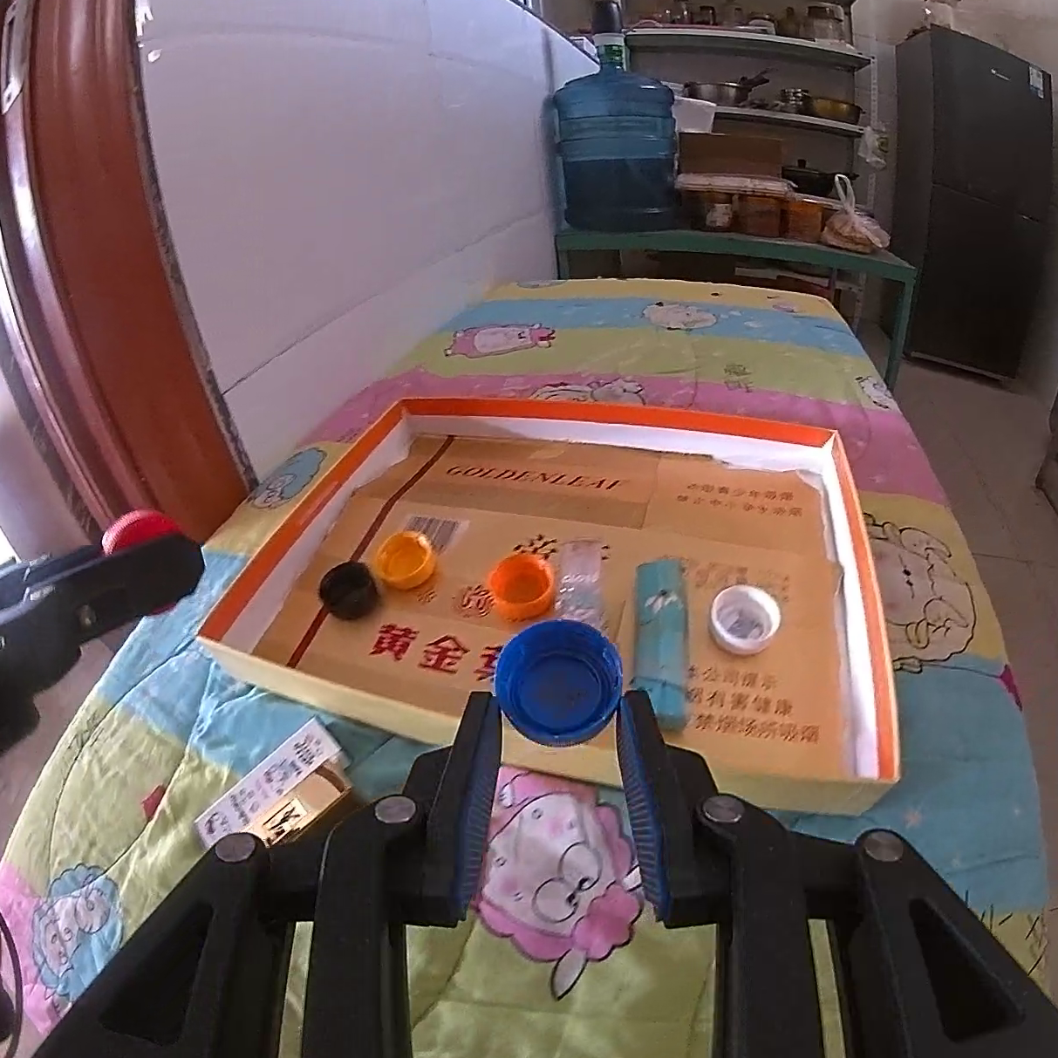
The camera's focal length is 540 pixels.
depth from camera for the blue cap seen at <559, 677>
12.5cm

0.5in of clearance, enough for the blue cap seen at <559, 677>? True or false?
False

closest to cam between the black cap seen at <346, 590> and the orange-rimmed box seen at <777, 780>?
The orange-rimmed box

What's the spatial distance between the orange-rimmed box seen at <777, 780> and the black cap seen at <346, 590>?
21.1cm

